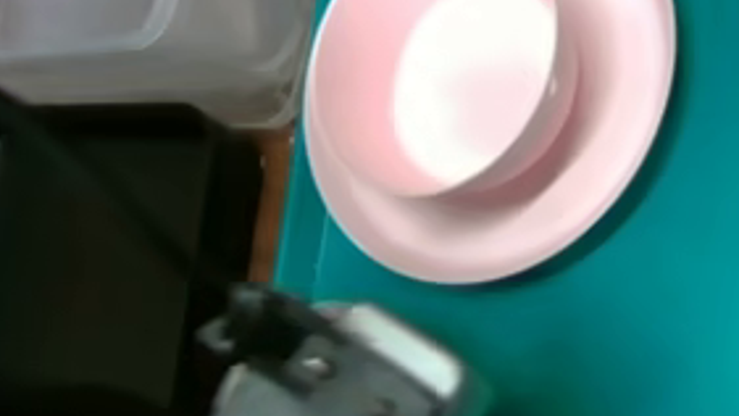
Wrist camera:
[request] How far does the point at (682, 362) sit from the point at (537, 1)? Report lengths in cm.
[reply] Around 15.9 cm.
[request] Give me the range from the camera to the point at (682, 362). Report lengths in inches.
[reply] The camera is 12.3 in from the point at (682, 362).
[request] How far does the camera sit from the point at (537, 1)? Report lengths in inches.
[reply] Roughly 13.9 in.
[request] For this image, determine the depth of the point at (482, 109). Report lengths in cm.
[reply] It's roughly 37.4 cm from the lens.
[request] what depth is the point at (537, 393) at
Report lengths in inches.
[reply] Roughly 13.7 in.
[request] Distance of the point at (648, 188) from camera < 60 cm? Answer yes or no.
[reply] Yes
